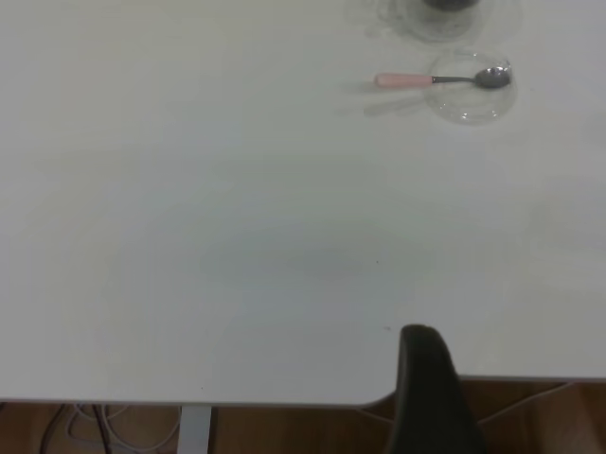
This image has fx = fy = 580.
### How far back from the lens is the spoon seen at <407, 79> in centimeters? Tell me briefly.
About 57.0 cm.

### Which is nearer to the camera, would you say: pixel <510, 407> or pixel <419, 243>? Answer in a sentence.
Pixel <419, 243> is in front.

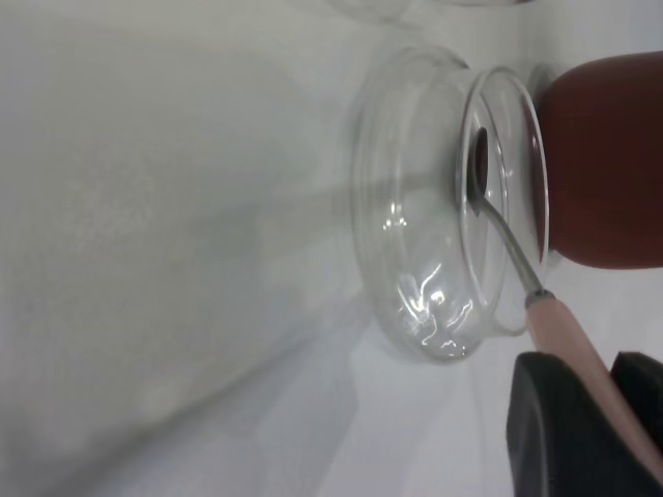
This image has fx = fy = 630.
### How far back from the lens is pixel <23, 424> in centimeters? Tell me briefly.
About 8.8 cm.

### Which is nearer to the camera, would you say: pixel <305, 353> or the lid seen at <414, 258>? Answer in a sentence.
Pixel <305, 353> is in front.

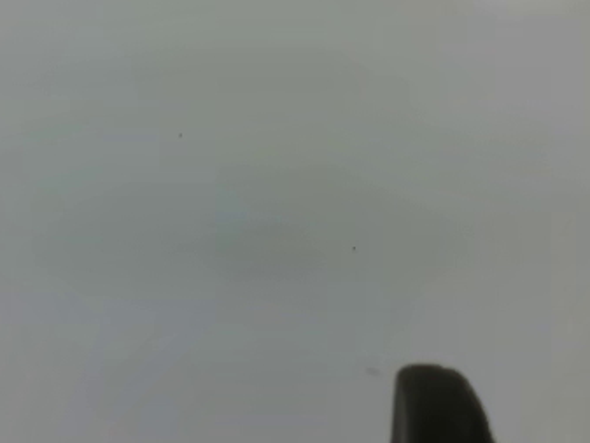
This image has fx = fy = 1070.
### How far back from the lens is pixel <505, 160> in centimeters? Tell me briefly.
About 52.1 cm.

